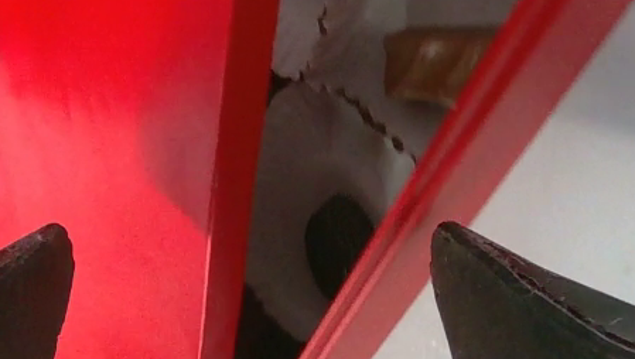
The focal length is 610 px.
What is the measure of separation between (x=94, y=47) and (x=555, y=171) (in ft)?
0.43

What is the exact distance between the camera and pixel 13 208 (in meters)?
0.23

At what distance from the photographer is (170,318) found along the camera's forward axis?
0.17m

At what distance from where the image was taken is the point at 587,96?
168 mm

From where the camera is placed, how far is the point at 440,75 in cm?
18.9

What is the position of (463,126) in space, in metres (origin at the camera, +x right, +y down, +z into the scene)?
(0.029, -0.011, 0.128)

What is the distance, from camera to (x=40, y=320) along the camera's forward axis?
122 millimetres

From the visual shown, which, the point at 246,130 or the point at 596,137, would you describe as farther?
the point at 596,137

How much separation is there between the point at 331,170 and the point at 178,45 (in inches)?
4.15

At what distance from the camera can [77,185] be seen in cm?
18.6

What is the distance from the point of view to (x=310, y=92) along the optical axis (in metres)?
0.22

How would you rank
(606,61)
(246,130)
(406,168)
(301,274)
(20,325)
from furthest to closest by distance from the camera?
(301,274), (406,168), (606,61), (246,130), (20,325)

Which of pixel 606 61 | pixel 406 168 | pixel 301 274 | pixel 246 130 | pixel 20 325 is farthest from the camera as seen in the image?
pixel 301 274

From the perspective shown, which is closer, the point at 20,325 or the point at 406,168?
the point at 20,325

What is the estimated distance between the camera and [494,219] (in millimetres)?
192

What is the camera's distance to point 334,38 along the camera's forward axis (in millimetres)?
211

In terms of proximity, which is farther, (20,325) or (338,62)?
(338,62)

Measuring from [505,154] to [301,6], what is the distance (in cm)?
9.3

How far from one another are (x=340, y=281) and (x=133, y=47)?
0.421 ft

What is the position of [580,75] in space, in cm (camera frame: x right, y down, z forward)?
(6.9, -2.8, 16.7)

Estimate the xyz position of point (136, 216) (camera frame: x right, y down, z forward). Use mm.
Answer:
(-50, 10, 163)

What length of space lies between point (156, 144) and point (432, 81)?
9.0 cm

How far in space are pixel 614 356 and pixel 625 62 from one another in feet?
0.35
